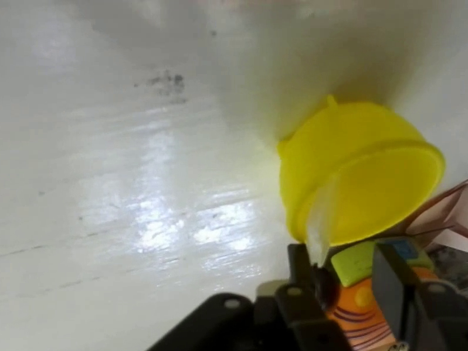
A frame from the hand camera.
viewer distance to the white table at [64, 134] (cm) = 13
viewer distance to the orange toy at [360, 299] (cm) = 25
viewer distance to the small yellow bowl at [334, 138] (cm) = 13
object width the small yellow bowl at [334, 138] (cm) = 5
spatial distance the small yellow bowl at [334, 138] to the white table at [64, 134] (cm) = 8
